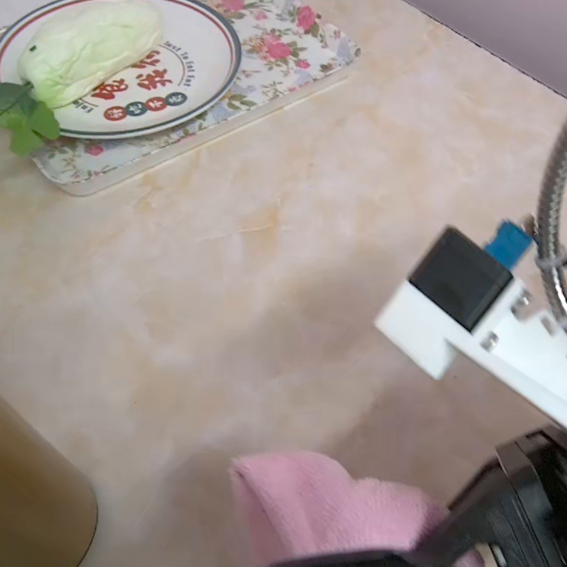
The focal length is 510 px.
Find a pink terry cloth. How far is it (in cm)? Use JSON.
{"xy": [313, 513], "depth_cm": 19.2}
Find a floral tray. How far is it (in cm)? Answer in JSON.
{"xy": [298, 50], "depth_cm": 50.4}
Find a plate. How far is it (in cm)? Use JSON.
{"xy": [175, 83], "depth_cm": 44.8}
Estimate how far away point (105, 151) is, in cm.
40.2
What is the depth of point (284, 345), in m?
0.332
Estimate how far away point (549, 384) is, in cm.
18.1
